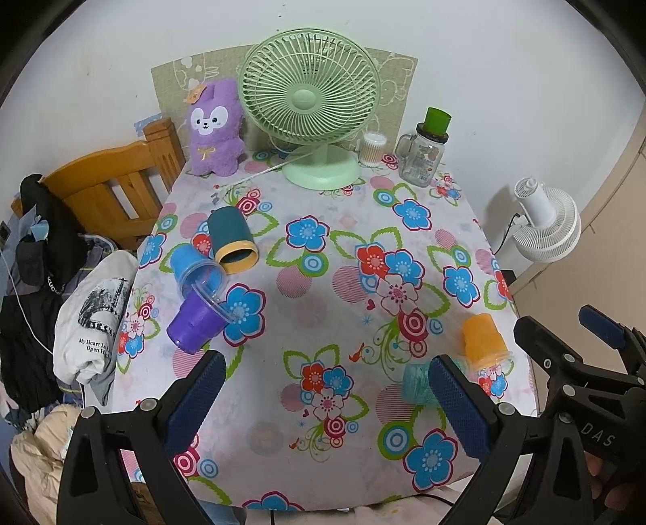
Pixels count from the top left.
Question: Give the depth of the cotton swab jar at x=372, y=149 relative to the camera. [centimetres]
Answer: The depth is 50.3 centimetres.

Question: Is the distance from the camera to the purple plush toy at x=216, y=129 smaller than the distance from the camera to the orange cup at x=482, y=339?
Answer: no

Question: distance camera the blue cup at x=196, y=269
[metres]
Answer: Approximately 0.320 metres.

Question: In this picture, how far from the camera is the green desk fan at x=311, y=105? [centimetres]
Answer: Close to 29.1 centimetres.

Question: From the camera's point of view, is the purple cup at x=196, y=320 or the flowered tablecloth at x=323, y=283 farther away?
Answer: The farther one is the flowered tablecloth.

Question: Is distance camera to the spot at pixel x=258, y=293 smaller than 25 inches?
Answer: yes

